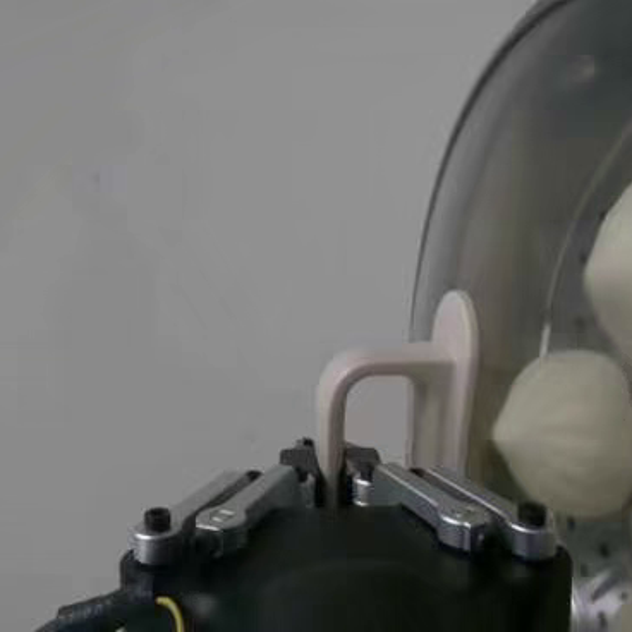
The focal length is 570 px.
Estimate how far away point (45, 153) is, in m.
0.47
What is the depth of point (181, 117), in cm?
47.8
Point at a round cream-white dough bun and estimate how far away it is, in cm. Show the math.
Location: (564, 435)
Edges: (544, 356), (590, 515)
Size in the image = sqrt((590 - 544)^2 + (515 - 356)^2) = 166 px
Real size: about 7.1 cm
Depth = focal length * real size / size in the image = 570 * 7.1 / 166 = 24.4 cm
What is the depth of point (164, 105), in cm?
47.6
